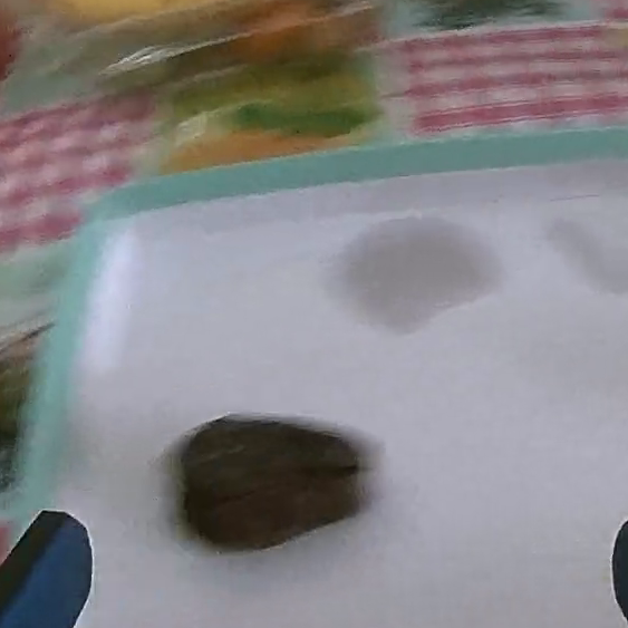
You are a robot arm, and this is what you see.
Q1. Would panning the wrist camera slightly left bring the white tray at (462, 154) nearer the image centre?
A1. no

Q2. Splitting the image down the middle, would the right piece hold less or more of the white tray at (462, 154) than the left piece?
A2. more

